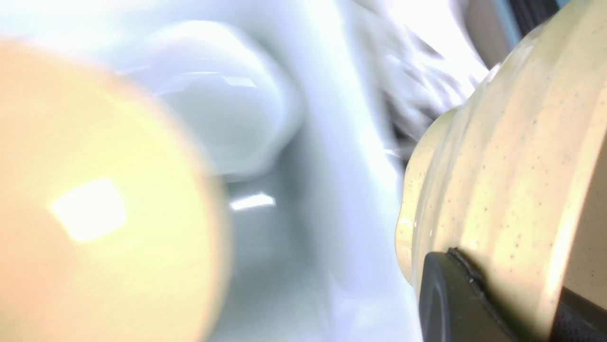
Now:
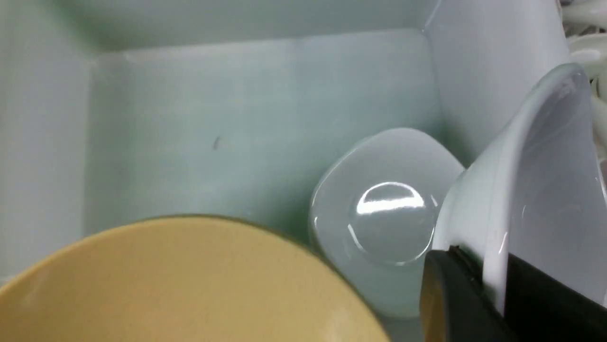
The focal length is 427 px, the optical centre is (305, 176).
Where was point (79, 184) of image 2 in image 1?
out of view
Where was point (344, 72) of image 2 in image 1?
out of view
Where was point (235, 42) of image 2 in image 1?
out of view
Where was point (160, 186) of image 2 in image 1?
out of view
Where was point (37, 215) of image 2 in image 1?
out of view
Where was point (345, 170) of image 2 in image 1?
[151, 59]
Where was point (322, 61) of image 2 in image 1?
out of view
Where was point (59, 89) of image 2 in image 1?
out of view
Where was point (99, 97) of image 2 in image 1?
out of view
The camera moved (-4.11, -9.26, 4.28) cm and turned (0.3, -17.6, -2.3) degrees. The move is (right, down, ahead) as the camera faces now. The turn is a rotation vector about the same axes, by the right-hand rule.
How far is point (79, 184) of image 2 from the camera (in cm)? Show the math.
Same point in image 1: out of view, so can't triangulate
Estimated depth ≈ 39.2 cm
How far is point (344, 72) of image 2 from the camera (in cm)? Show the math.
Same point in image 1: out of view, so can't triangulate
Estimated depth ≈ 43.3 cm
